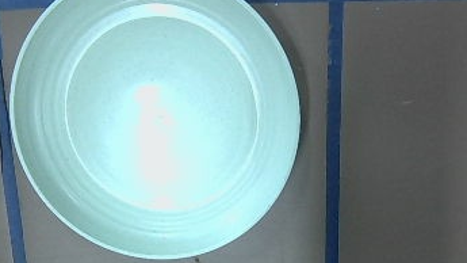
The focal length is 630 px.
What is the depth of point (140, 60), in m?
0.434
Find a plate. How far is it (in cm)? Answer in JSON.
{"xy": [154, 119], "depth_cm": 44.5}
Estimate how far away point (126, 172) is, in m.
0.456
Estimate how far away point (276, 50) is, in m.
0.417
